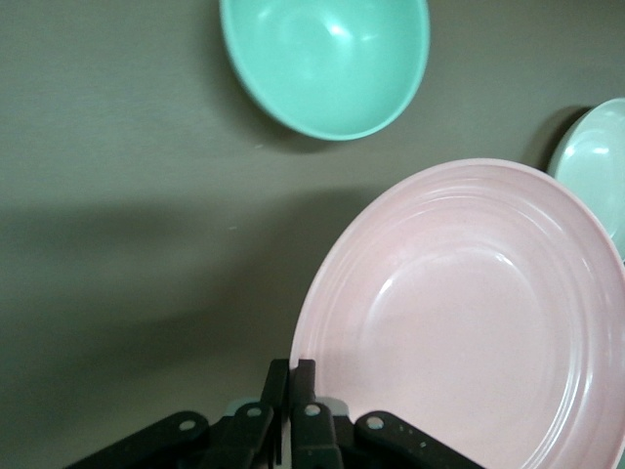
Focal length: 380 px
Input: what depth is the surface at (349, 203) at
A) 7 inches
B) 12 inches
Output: B
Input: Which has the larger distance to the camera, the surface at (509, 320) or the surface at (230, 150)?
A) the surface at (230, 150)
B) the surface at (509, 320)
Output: A
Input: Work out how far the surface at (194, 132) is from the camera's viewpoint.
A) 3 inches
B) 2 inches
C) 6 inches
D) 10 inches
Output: D
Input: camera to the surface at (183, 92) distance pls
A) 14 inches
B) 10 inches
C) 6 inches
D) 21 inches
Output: B
